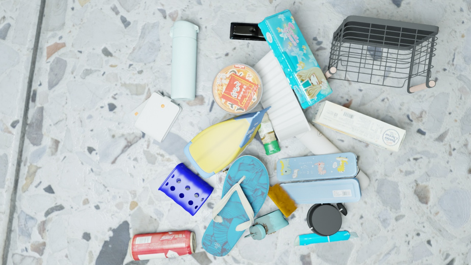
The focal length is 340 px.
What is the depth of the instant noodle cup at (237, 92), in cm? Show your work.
Edge pixels: (237, 63), (237, 114)
Actual size ≈ 13.1 cm
Size in pixels = 114 - 63 = 51 px
Depth = focal length · actual size / size in pixels = 340 · 13.1 / 51 = 87.3 cm
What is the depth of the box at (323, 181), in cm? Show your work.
Edge pixels: (277, 179), (358, 171)
Actual size ≈ 20.8 cm
Size in pixels = √((358 - 277)² + (179 - 171)²) = 81 px
Depth = focal length · actual size / size in pixels = 340 · 20.8 / 81 = 87.3 cm
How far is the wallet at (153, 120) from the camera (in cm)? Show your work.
Edge pixels: (167, 96), (144, 133)
Actual size ≈ 11.8 cm
Size in pixels = √((167 - 144)² + (133 - 96)²) = 44 px
Depth = focal length · actual size / size in pixels = 340 · 11.8 / 44 = 91.2 cm
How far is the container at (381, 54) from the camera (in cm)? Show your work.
Edge pixels: (330, 48), (431, 62)
Actual size ≈ 25.1 cm
Size in pixels = √((431 - 330)² + (62 - 48)²) = 102 px
Depth = focal length · actual size / size in pixels = 340 · 25.1 / 102 = 83.7 cm
